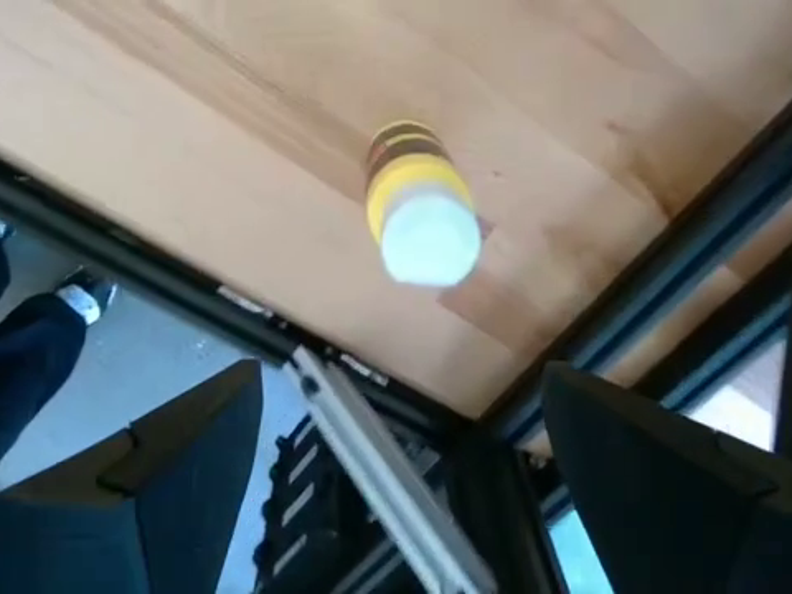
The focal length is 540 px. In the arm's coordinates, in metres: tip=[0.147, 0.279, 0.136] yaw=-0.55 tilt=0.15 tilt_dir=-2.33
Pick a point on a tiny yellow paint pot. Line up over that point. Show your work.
Tiny yellow paint pot: at (419, 202)
Spot straight below the gripper: (401, 287)
Gap right in the picture ≈ 0.004 m
Gap up in the picture ≈ 0.021 m
Picture right, in the arm's axes = (cos(yaw), sin(yaw)) = (cos(-0.55), sin(-0.55)) = (0.853, -0.523)
Picture up, in the arm's axes = (-sin(yaw), cos(yaw)) = (0.523, 0.853)
Move = gap right * picture right + gap up * picture up = 0.004 * (0.853, -0.523) + 0.021 * (0.523, 0.853) = (0.014, 0.016) m
Goal = tip + move = (0.147, 0.279) + (0.014, 0.016) = (0.161, 0.295) m
Length of the move = sqrt(0.014^2 + 0.016^2) = 0.021 m
Lined up to begin with (within 0.02 m)? 0.021 >= 0.02, so no
